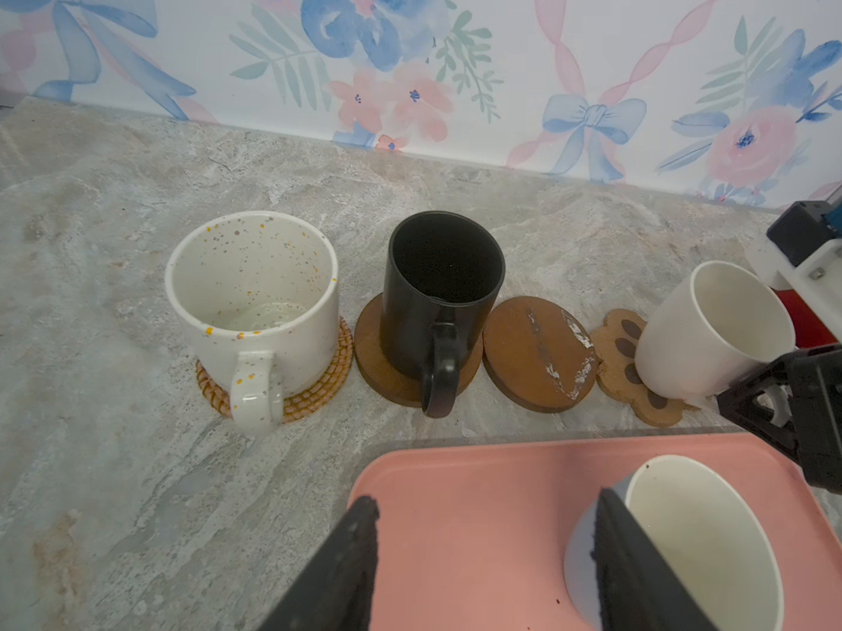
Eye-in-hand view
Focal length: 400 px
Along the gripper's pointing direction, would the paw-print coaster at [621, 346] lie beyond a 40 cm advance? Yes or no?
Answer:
no
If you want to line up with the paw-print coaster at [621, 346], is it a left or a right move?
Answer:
Easy: right.
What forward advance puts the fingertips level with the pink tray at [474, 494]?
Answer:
Close to 12.6 cm.
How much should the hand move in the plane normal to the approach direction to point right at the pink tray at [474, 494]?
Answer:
In gripper coordinates, pointing the fingers straight at the pink tray at [474, 494] calls for a shift of 0.4 cm to the left and 16.3 cm down.
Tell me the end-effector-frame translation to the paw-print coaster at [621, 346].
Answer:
Go 13.8 cm to the right, 14.1 cm down and 26.2 cm forward.
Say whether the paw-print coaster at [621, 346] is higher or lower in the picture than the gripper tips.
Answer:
The paw-print coaster at [621, 346] is higher in the picture.
